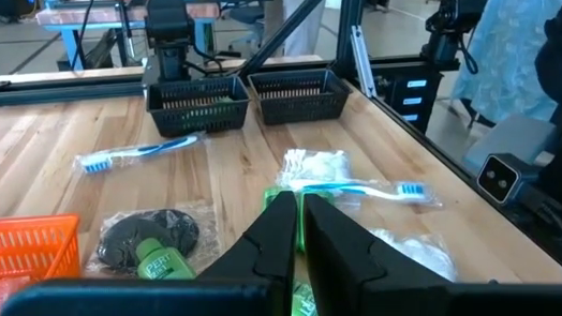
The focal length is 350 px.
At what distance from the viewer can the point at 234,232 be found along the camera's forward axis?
0.363 m

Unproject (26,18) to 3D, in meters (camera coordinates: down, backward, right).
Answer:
(-1.909, -4.552, -3.488)

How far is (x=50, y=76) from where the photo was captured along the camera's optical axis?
709 mm

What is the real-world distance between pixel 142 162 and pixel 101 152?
5.4cm

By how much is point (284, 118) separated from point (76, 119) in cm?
35.4

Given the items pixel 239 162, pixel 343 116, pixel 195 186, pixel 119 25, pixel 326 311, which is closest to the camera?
pixel 326 311

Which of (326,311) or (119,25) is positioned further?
(119,25)

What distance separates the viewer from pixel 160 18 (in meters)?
0.592

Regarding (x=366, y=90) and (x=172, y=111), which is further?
(x=366, y=90)

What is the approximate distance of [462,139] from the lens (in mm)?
2317

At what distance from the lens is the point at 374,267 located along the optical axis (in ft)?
0.207

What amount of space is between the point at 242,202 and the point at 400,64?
546mm

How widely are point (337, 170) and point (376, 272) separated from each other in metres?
0.365

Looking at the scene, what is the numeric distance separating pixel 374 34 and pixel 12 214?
3.786 m

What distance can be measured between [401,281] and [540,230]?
39.2cm

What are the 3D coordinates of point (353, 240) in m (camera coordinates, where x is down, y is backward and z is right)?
(0.017, -0.074, 0.015)

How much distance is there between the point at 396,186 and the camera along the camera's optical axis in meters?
0.421

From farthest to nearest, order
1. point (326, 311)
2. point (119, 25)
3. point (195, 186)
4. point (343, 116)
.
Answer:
1. point (119, 25)
2. point (343, 116)
3. point (195, 186)
4. point (326, 311)

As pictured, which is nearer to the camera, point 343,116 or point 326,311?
point 326,311

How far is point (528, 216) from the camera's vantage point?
0.371 meters

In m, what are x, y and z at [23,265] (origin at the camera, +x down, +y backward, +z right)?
(0.097, -0.304, -0.234)

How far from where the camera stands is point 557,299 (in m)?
0.036

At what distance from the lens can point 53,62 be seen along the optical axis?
121.70 inches
